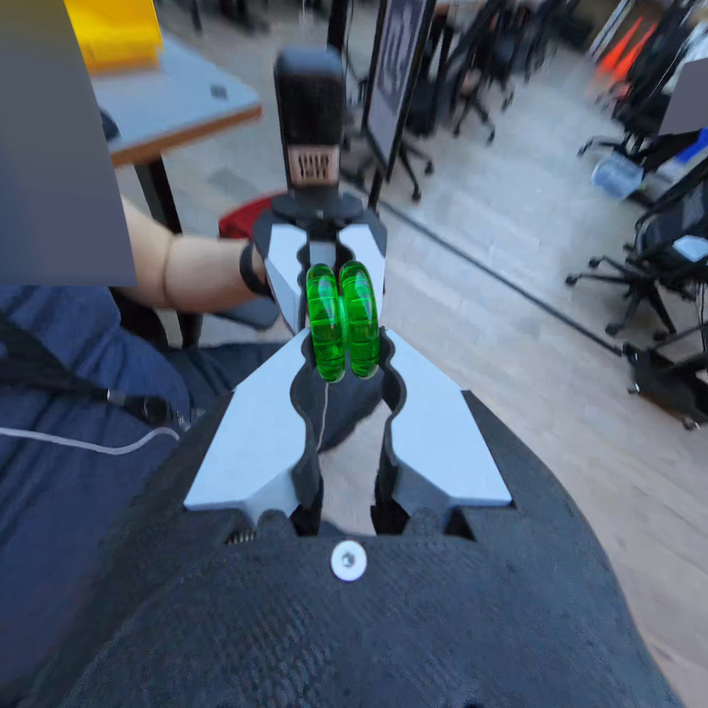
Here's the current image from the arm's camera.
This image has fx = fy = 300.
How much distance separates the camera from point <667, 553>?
Point <667, 553> sits 115.8 centimetres from the camera.
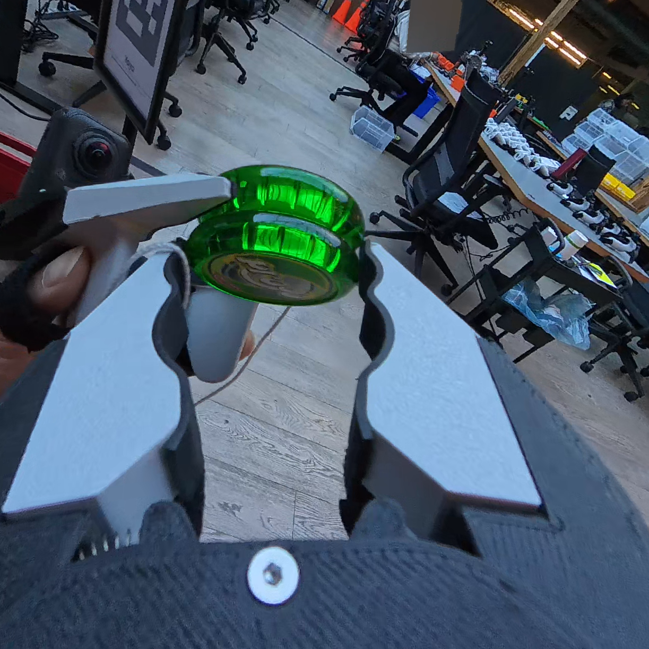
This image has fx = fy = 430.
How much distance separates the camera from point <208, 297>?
Point <208, 297> sits 18.6 centimetres from the camera.
